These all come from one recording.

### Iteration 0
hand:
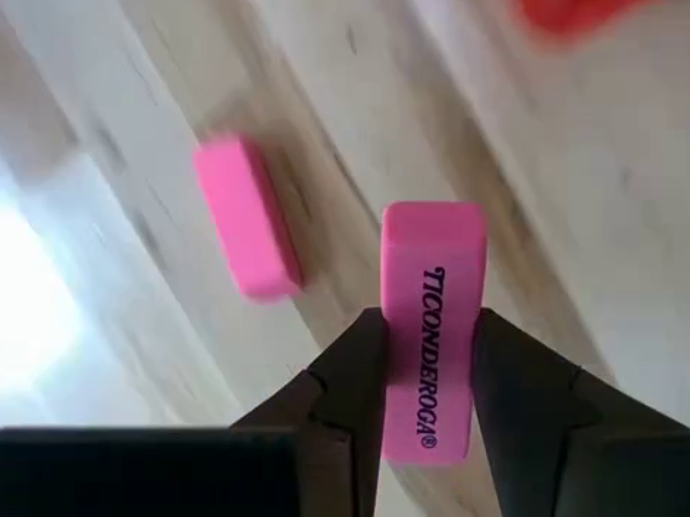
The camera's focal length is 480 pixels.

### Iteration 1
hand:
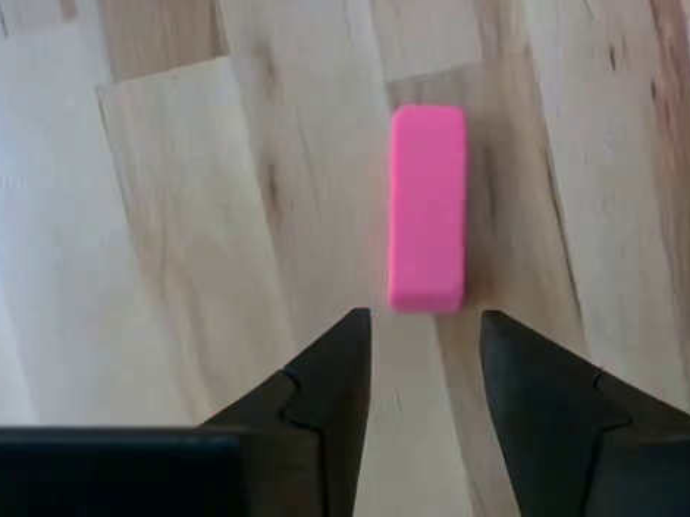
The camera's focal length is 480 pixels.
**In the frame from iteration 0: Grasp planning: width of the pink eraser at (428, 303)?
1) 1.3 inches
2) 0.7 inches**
2) 0.7 inches

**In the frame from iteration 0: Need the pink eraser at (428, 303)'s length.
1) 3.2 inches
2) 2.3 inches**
2) 2.3 inches

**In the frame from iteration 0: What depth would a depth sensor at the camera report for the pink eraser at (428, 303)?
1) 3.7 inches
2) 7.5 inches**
1) 3.7 inches

